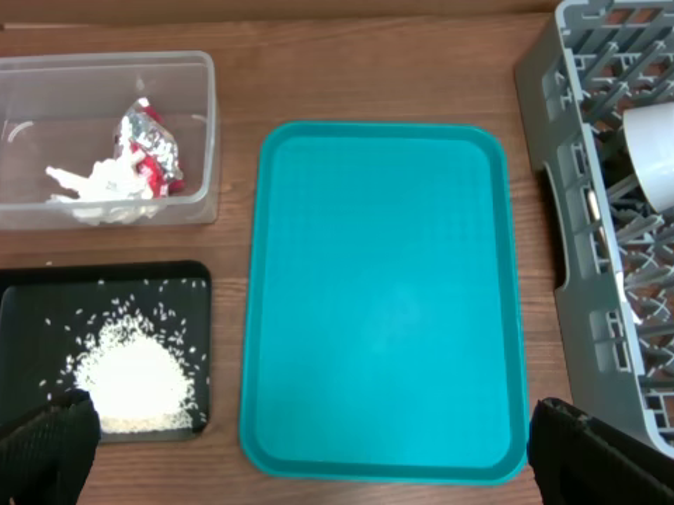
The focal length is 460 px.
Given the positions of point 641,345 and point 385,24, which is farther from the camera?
point 385,24

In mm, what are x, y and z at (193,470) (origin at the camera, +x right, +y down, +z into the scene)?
(-153, 232, 474)

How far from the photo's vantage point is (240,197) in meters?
0.564

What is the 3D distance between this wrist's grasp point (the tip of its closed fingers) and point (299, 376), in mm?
423

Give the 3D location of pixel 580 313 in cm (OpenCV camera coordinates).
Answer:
(26.0, 6.5, 49.8)

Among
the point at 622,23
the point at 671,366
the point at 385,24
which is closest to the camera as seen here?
the point at 671,366

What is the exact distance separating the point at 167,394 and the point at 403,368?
262mm

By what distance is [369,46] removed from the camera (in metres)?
0.636

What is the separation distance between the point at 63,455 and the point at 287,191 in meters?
0.498

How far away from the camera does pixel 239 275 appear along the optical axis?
535 mm

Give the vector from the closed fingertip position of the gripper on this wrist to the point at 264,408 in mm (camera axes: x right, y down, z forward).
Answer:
(-73, 136, 397)

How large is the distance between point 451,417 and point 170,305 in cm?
33.8

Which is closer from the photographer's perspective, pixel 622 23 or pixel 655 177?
pixel 655 177

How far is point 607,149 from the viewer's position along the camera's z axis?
0.559m

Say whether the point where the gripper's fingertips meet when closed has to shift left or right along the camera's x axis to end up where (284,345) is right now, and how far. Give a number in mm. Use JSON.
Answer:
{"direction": "left", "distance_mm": 54}

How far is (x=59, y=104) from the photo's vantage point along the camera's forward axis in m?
0.562

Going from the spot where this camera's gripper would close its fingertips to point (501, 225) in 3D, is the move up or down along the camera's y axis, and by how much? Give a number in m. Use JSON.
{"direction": "up", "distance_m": 0.067}

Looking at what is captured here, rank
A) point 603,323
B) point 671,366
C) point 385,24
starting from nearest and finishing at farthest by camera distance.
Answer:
point 603,323 → point 671,366 → point 385,24

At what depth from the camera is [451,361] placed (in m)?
0.514

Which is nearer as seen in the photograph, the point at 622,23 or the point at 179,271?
the point at 179,271

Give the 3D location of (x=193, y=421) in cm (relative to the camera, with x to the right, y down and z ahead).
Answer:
(-15.6, 18.4, 48.6)

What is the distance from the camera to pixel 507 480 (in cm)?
47.9

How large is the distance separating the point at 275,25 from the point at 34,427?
0.671 m

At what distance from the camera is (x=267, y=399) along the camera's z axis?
1.624 ft

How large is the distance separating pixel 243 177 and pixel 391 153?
189 mm

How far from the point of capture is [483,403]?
0.502 m

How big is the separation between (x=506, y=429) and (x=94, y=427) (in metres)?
0.490
